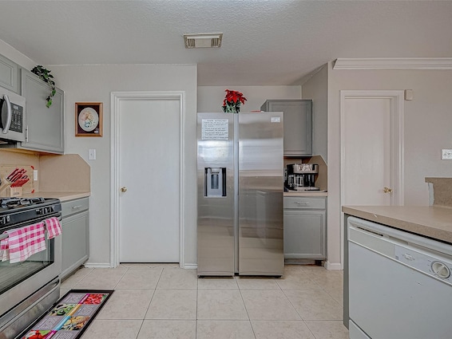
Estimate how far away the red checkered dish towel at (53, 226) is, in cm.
186.7
